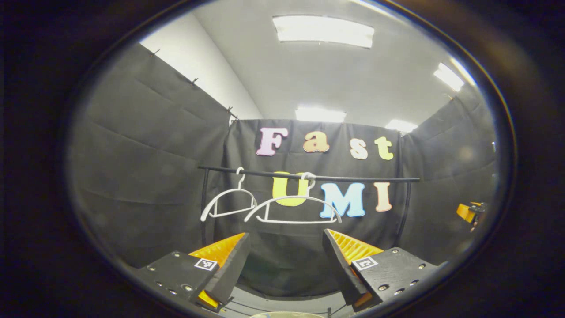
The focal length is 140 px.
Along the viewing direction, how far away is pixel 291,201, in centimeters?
111.7 centimeters.
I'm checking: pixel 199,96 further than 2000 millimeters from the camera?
Nope.
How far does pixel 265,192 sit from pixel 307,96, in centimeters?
234.3 centimeters.
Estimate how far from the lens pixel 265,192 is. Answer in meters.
1.175 meters.
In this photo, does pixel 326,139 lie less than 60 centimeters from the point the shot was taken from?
Nope.
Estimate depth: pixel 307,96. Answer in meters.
2.549 meters.
